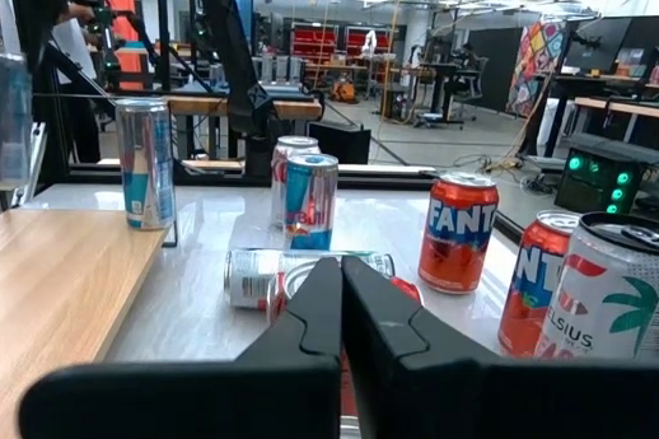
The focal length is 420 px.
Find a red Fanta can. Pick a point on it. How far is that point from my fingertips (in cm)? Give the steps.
Where the fingertips would meet: at (337, 284), depth ≈ 10.9 cm
Red Fanta can: at (463, 208), depth ≈ 40.8 cm
Ahead = object depth - fingertip depth = 40.8 - 10.9 = 29.9 cm
Right of the fingertips ≈ 15.4 cm
Down from the fingertips ≈ -2.4 cm
Distance = √(ahead² + right² + down²) = √(29.9² + 15.4² + (-2.4)²) = 33.7 cm
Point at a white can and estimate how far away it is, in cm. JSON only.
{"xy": [632, 276], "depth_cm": 19.8}
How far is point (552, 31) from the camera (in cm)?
363.4
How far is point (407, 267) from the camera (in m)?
0.495
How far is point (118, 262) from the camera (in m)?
0.359
